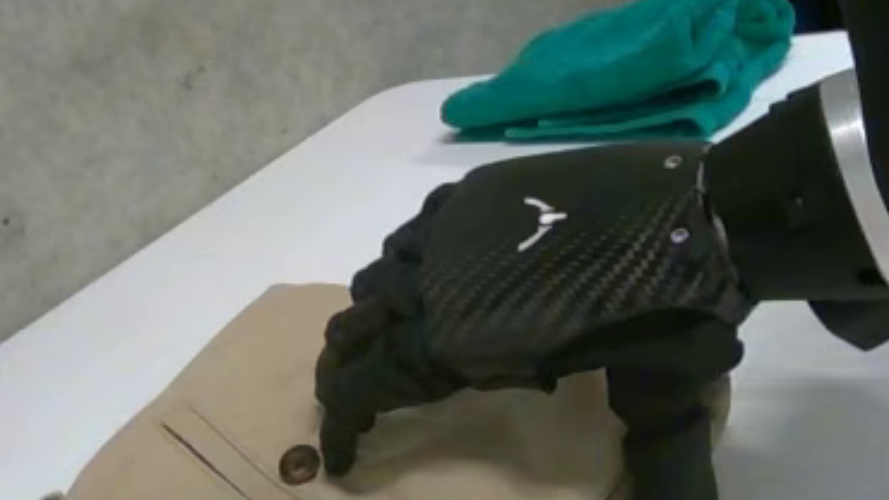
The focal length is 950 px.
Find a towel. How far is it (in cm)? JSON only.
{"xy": [669, 63], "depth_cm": 61.8}
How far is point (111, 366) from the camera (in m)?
0.588
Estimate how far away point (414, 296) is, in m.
0.294
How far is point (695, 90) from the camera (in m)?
0.634
